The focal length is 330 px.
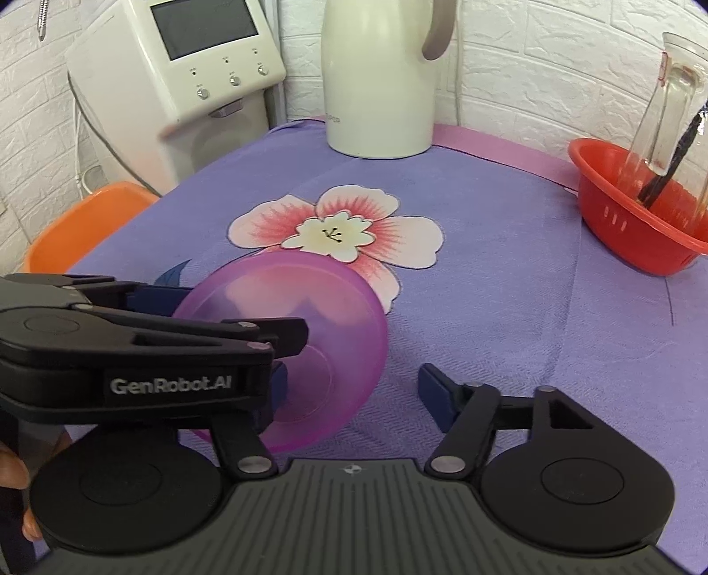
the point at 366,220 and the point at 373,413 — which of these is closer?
the point at 373,413

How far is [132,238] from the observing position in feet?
0.86

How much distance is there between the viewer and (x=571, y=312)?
0.18 m

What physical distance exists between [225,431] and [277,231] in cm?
19.9

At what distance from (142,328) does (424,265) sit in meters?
0.17

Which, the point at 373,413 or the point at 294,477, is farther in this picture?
the point at 373,413

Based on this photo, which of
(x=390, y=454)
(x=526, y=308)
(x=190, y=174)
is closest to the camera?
(x=390, y=454)

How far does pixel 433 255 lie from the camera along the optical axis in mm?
223

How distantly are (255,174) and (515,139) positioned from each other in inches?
12.59

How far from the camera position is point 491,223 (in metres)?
0.25

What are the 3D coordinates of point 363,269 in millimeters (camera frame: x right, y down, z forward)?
(7, -12, 217)

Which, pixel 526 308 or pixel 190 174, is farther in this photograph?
pixel 190 174

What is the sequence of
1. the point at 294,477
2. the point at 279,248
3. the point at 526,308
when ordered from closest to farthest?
the point at 294,477 < the point at 526,308 < the point at 279,248

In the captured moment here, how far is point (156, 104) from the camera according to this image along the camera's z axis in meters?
0.32

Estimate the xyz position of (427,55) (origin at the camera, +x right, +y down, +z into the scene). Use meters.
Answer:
(0.068, -0.215, 0.247)

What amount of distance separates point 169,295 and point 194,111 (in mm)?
307

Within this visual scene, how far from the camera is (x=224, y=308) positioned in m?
0.14

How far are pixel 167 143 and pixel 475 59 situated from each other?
0.42m

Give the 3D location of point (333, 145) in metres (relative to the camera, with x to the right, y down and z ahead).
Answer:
(-0.023, -0.165, 0.359)

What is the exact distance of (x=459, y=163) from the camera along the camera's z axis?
33.0 centimetres

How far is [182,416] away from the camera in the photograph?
0.07 m

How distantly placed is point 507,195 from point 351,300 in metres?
0.23

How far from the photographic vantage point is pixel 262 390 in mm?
91
